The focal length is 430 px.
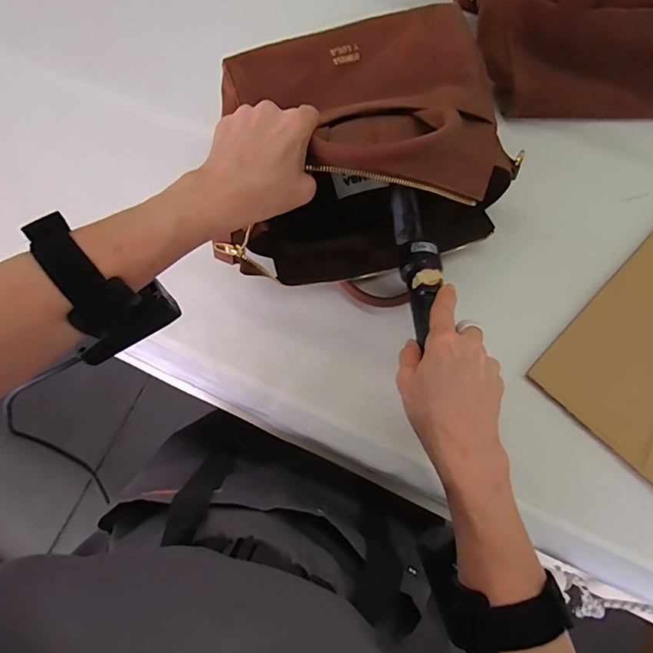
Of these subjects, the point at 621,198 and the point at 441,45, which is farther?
the point at 621,198

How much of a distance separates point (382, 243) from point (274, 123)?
0.685 feet

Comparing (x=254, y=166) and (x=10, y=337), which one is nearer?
(x=10, y=337)

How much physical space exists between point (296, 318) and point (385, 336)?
92 mm

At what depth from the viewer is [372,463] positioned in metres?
0.419

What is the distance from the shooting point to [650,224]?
0.464 meters

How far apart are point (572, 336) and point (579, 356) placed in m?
0.021

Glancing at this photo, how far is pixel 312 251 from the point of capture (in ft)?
1.497

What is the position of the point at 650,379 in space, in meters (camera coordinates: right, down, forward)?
(0.317, 0.052, 0.419)

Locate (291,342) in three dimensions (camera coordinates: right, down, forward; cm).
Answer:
(-3.6, 1.6, 44.0)

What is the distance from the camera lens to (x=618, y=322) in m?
0.438

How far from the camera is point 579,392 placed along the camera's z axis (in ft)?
1.409

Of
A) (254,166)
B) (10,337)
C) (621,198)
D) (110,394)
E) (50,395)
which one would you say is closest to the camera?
(10,337)

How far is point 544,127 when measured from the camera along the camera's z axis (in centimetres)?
50.5

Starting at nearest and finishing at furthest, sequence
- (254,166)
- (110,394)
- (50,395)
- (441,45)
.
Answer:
(254,166)
(441,45)
(50,395)
(110,394)

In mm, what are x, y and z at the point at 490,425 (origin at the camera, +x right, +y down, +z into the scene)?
(106, 64, 277)

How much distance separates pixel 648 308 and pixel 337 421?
34.1 centimetres

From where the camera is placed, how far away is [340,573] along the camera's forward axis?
0.326 meters

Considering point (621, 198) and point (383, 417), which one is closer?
point (383, 417)

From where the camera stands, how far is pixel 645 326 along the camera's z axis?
43.4 cm

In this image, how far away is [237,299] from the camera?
434mm

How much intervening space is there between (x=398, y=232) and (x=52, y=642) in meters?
0.394

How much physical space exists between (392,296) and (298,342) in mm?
106
